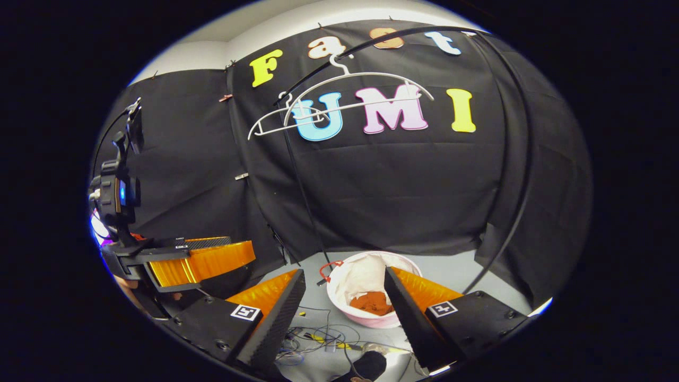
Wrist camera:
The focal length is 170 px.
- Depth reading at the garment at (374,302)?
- Approx. 31.4 inches.
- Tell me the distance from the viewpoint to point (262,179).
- Approx. 45.2 inches.
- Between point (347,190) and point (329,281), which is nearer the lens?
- Point (329,281).
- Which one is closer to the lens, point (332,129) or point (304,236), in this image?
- Point (332,129).
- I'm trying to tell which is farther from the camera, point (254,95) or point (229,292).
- Point (229,292).
